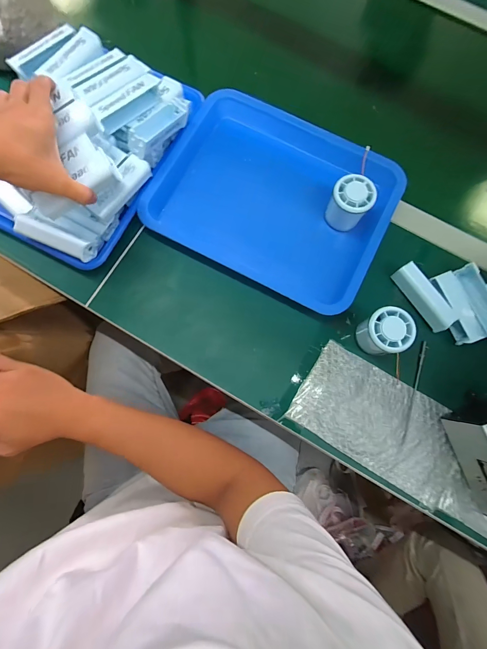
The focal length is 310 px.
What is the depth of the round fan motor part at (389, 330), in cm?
40.4
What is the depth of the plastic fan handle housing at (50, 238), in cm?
41.9
